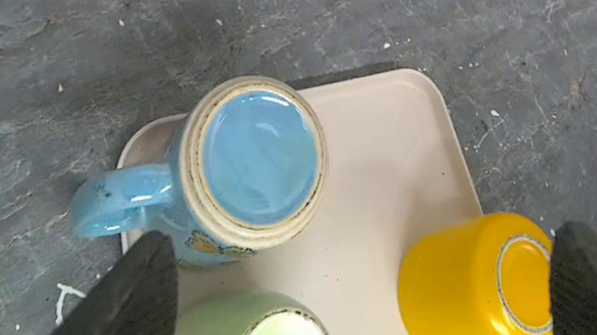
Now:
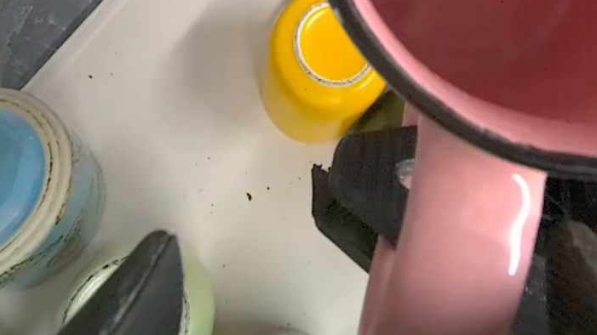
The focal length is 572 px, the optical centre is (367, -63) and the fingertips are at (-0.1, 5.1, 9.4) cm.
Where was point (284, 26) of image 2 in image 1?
[491, 233]
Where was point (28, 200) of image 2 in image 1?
[285, 208]
